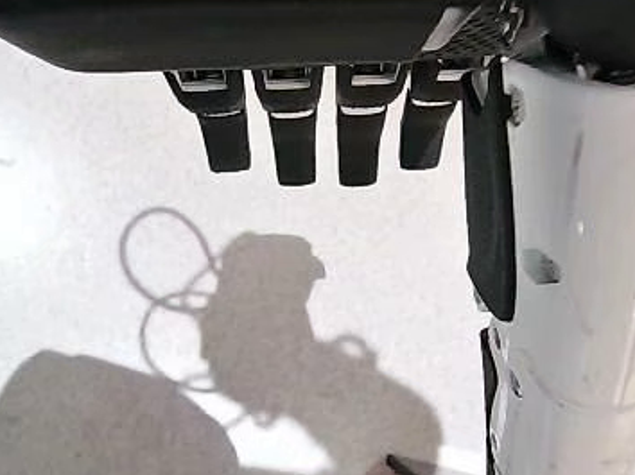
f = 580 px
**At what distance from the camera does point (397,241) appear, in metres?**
Approx. 0.578 metres

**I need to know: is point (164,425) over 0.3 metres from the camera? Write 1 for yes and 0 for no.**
1

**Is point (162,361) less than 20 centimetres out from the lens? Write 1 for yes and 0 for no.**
0

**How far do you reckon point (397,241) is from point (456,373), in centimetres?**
Approx. 13.8 centimetres

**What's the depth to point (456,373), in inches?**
Approx. 21.7 inches

